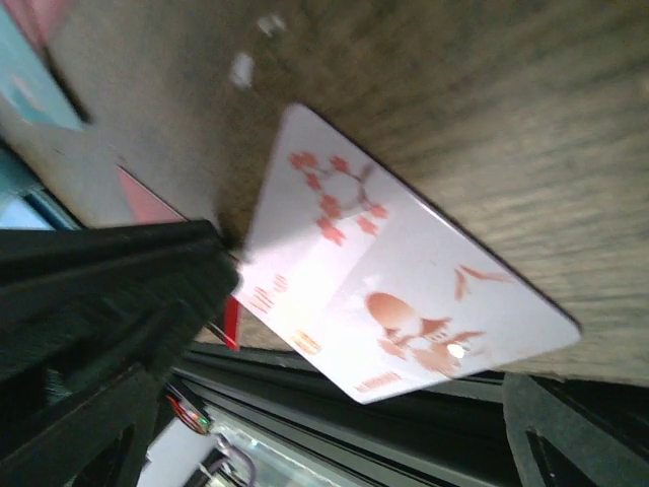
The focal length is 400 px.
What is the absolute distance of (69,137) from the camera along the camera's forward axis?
0.435 ft

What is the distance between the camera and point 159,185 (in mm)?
112

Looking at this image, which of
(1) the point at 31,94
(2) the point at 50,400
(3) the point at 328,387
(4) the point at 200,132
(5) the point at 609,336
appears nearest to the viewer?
(5) the point at 609,336

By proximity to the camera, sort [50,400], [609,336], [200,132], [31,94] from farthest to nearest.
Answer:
[31,94], [50,400], [200,132], [609,336]

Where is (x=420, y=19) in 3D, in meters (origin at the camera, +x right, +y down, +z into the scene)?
(0.010, -0.024, 0.041)

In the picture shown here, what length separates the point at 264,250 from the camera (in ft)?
0.323

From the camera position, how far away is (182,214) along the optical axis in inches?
4.58

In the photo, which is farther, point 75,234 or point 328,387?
point 328,387

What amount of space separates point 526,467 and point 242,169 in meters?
0.087

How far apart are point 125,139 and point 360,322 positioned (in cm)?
7.9

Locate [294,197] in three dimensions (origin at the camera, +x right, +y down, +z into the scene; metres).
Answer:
(-0.005, -0.009, 0.076)

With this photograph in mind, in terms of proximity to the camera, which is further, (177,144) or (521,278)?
(177,144)

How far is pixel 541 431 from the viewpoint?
79 mm

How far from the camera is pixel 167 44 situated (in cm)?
6.9

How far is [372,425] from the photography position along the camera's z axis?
0.477 ft

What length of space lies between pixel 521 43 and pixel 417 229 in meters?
0.030

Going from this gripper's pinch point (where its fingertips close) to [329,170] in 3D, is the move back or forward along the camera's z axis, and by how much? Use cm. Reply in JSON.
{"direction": "back", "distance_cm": 3.0}

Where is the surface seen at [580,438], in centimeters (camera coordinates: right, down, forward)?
(4.4, 3.4, 6.7)

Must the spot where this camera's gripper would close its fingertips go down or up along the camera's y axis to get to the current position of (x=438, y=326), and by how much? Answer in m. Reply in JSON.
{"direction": "up", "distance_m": 0.019}

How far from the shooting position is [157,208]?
12.6 cm

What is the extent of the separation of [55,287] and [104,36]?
5.1 centimetres

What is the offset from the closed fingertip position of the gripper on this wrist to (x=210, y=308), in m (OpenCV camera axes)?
(-0.030, -0.018, 0.004)

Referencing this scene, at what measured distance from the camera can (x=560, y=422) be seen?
72mm

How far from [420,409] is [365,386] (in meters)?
0.026

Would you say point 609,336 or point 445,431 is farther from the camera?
point 445,431

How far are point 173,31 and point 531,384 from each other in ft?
0.313

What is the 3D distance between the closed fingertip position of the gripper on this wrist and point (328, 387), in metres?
0.087
